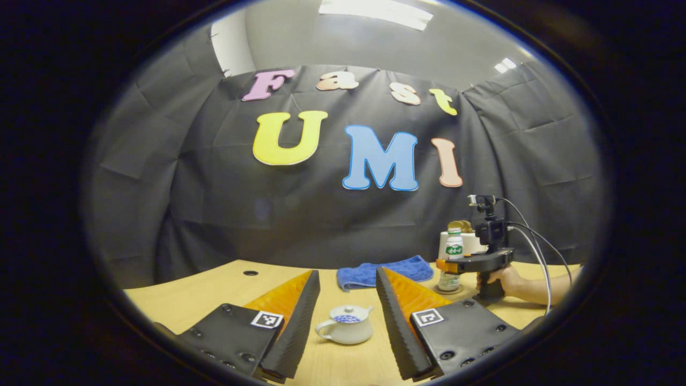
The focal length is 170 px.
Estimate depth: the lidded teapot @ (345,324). 0.195 meters
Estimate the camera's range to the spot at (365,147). 0.741 meters
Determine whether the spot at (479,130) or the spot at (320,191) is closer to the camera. the spot at (320,191)
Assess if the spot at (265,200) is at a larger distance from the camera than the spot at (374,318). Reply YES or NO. YES
